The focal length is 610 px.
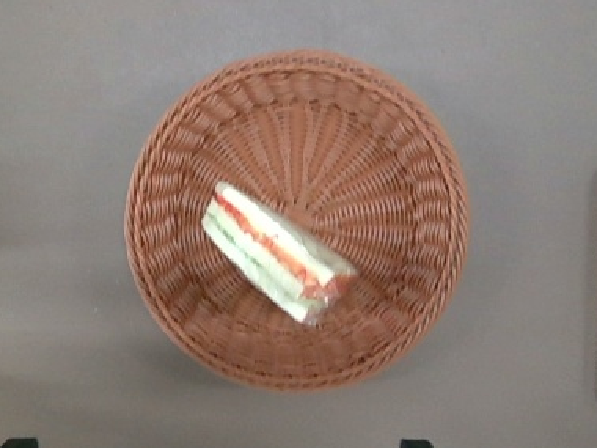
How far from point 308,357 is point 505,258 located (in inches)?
8.24

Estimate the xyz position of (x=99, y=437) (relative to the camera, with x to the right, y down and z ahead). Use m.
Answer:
(-0.200, 0.216, 0.595)

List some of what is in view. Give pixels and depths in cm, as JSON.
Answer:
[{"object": "sandwich", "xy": [277, 253], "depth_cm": 47.6}, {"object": "round reddish-brown wicker basket", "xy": [393, 134], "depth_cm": 54.1}]

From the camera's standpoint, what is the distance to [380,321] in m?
0.559

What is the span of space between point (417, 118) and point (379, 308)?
17.6 centimetres

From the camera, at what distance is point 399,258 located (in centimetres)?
56.6

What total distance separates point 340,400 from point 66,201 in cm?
32.6

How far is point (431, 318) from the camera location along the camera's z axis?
53.3cm

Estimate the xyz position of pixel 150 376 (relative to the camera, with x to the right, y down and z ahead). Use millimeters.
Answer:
(-147, 151, 589)

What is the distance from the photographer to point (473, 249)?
58.5cm

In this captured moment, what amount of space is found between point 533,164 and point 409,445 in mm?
488

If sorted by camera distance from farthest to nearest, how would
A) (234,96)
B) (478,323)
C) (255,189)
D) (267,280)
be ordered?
(478,323) > (255,189) > (234,96) > (267,280)

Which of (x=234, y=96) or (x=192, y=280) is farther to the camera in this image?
(x=192, y=280)

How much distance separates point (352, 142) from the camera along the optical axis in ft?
1.814

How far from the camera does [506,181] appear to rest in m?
0.578

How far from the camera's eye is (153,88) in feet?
1.821

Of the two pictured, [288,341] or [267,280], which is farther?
[288,341]

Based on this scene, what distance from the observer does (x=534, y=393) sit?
0.606m
